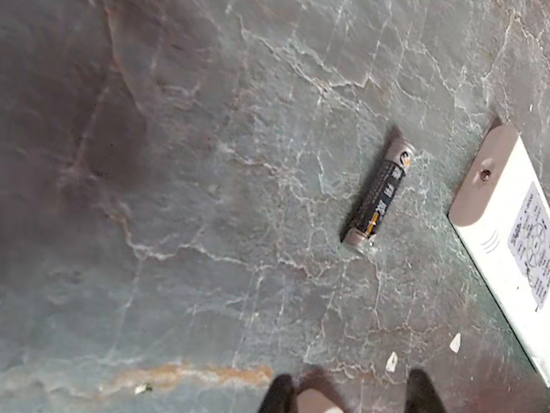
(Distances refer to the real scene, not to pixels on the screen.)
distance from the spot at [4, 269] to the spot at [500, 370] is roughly 25.0 centimetres
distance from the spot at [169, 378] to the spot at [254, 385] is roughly 3.0 centimetres
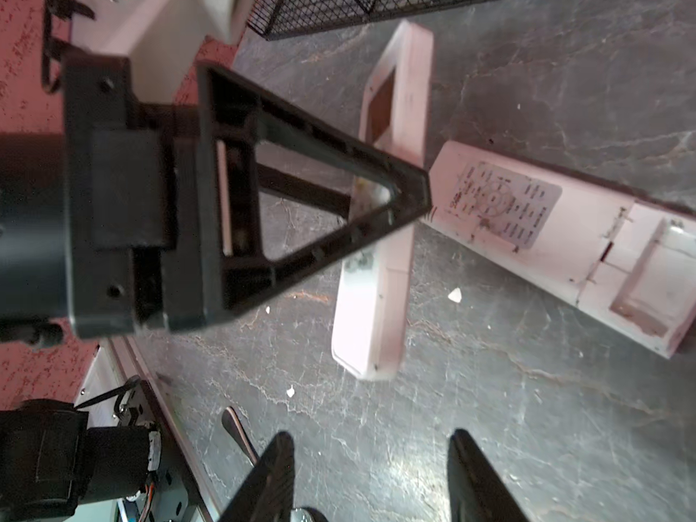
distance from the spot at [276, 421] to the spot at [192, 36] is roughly 26.4 centimetres
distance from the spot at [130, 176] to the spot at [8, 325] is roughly 6.4 centimetres
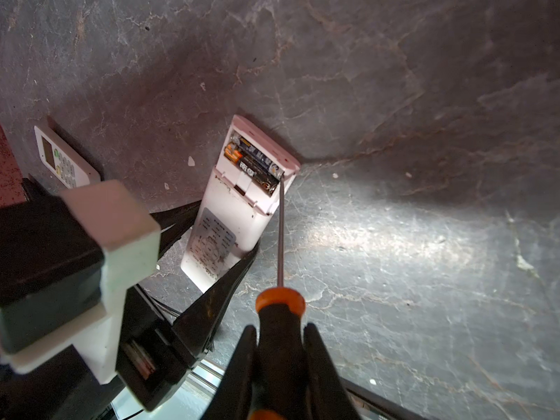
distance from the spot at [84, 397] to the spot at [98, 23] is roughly 26.6 centimetres
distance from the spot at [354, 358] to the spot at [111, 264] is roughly 17.7 centimetres
